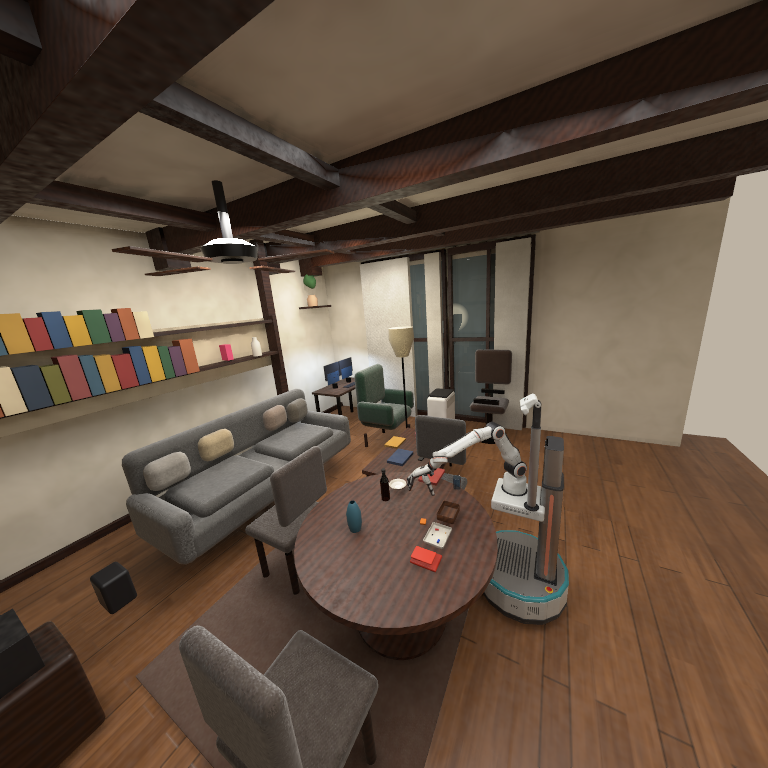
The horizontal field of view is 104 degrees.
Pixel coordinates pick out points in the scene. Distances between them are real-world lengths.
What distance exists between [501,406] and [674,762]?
10.935ft

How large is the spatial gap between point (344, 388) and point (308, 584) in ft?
12.825

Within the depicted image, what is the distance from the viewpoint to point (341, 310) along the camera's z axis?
6.178 metres

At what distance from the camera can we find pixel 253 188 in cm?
247.3

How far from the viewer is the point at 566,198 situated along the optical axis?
2.647 meters

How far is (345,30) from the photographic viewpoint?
111.7 centimetres

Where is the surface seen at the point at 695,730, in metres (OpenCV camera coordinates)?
(1.580, 1.758, 1.516)

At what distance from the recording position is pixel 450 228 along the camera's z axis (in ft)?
10.601

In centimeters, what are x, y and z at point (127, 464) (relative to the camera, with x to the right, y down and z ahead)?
(-223.1, 70.0, 259.9)

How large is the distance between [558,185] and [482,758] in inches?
155.31

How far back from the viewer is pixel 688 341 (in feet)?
12.297

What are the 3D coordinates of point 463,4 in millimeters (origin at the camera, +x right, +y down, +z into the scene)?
(280, -1339, 1054)

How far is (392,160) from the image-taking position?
1938 millimetres

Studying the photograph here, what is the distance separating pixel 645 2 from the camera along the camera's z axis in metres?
1.103

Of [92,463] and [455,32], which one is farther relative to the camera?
[92,463]

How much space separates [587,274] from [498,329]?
1309 mm

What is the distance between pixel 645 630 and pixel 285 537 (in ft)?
8.332

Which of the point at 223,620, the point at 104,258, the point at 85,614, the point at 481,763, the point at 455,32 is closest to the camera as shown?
the point at 455,32

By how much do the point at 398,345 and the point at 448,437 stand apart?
5.539 feet

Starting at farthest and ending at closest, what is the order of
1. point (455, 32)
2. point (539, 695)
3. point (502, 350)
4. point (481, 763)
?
point (502, 350) > point (539, 695) > point (481, 763) > point (455, 32)

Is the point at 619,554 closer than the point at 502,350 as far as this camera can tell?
Yes

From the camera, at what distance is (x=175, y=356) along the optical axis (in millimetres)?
3271

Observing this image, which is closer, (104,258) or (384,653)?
(384,653)
